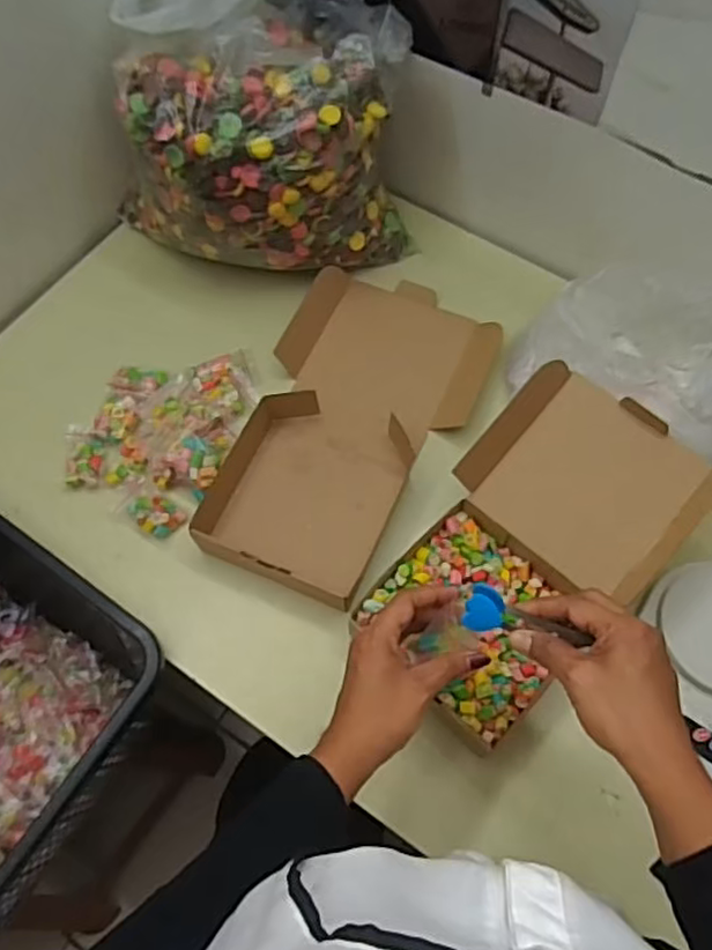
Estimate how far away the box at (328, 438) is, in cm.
73.5
